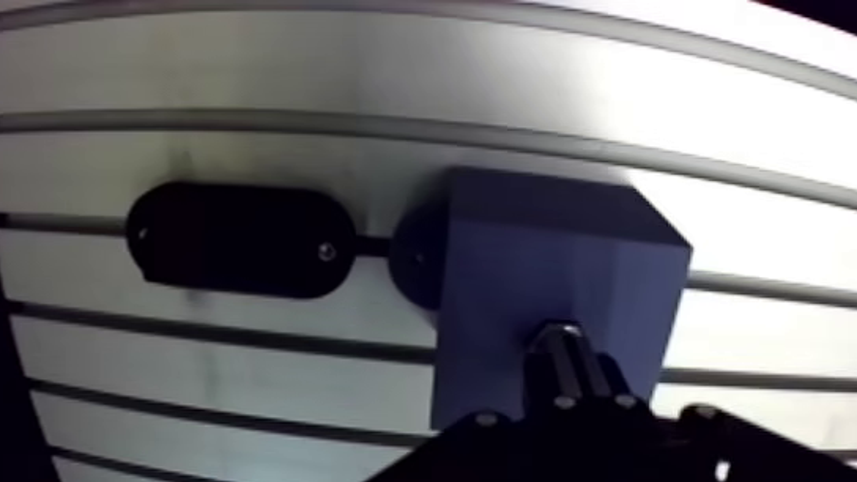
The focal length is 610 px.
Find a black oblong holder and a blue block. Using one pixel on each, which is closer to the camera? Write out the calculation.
Black oblong holder: pixel (237, 238), depth ≈ 23.3 cm
Blue block: pixel (560, 268), depth ≈ 17.6 cm
Depths: 17.6 < 23.3
Answer: blue block
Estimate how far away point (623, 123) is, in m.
0.224
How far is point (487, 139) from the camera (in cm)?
23.4
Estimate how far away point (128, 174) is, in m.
0.233
